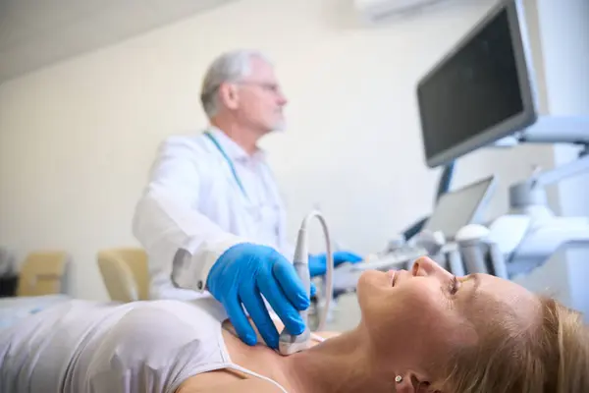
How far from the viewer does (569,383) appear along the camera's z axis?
502 millimetres

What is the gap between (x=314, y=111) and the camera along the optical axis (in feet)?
6.05

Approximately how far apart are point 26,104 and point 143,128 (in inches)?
19.7

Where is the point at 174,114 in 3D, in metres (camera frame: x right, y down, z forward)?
(-0.52, -0.36, 1.96)

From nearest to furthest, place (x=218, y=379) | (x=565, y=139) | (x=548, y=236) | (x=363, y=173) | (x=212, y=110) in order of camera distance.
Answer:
(x=218, y=379)
(x=548, y=236)
(x=565, y=139)
(x=212, y=110)
(x=363, y=173)

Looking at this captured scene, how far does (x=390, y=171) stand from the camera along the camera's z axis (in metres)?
1.72

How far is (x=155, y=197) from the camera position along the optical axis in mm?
987

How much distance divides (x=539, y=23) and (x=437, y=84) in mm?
626

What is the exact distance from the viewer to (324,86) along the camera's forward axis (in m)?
1.84

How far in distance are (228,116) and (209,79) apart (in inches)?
5.3

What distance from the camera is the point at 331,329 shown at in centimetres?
154

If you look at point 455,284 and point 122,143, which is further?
point 122,143

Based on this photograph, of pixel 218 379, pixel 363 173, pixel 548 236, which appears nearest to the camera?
pixel 218 379

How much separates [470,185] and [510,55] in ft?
1.25

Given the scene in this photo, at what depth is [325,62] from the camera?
1842 millimetres

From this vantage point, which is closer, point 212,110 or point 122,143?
point 212,110

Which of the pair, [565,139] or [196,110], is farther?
[196,110]

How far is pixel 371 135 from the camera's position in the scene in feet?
5.77

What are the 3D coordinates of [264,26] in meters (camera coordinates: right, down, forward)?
(-0.13, -0.72, 1.91)

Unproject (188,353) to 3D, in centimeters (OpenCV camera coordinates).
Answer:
(-13, 20, 56)

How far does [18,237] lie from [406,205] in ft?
5.30

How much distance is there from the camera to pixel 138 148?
6.42ft

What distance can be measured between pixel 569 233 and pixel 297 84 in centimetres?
123
